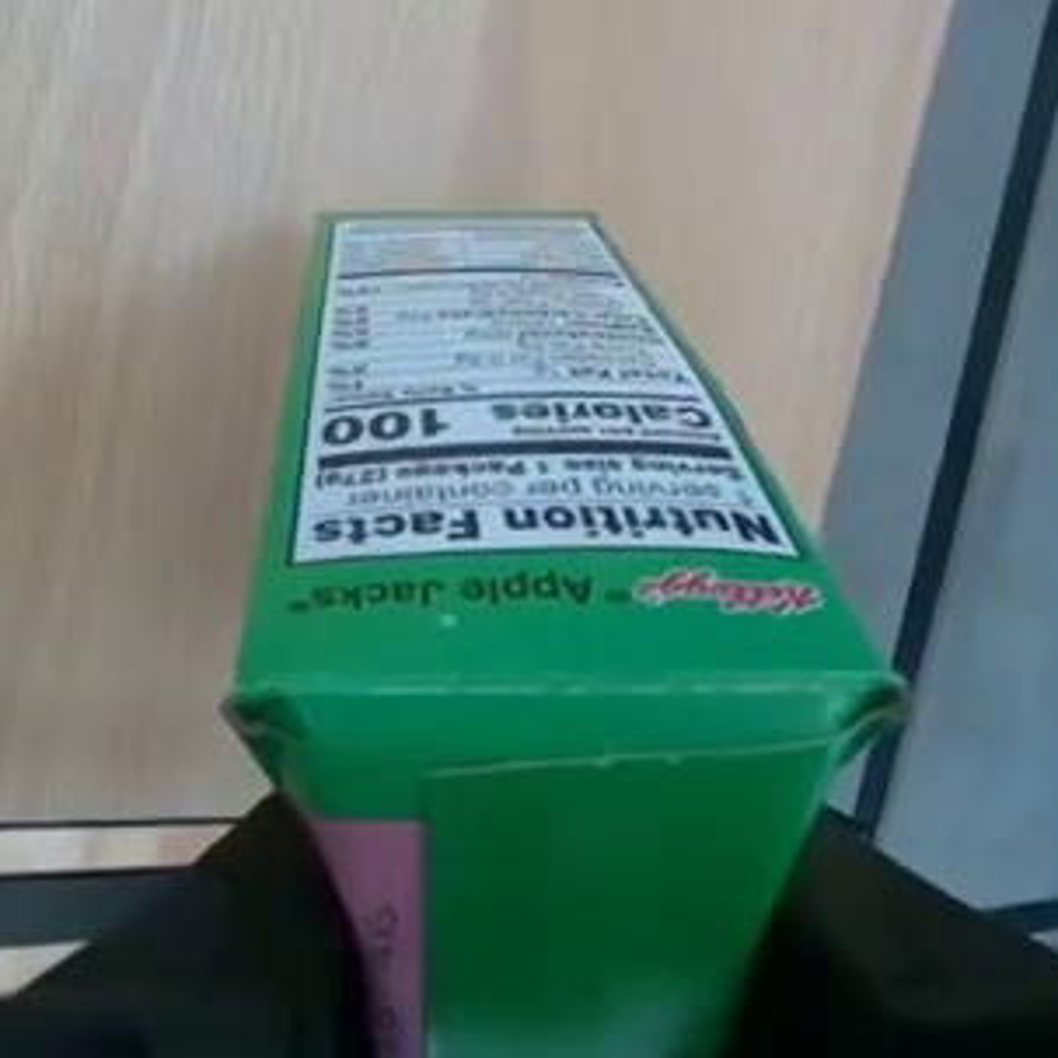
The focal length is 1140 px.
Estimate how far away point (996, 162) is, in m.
1.622
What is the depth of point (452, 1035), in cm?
7.3
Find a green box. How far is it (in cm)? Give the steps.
Pixel: (563, 682)
Edge pixels: (243, 659), (834, 769)
Span in the image = √((834 − 243)² + (769 − 659)²) = 601 px
Real span ≈ 3.6 cm
Depth = focal length × real span / span in the image = 1140 × 3.6 / 601 = 6.8 cm
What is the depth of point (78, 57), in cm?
16.0
